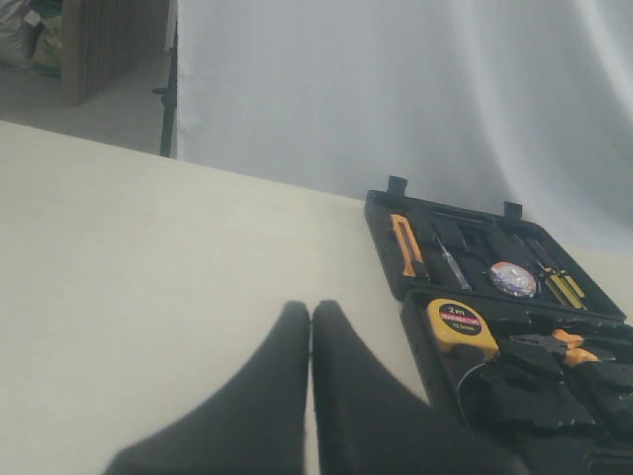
Tell me whether point x=179, y=112 is closer to the camera than point x=23, y=231. Return a boolean.
False

Point x=494, y=357 and point x=94, y=373: which of them is farther from the lens?
Point x=494, y=357.

please estimate depth for point x=235, y=293
(in m)
0.412 m.

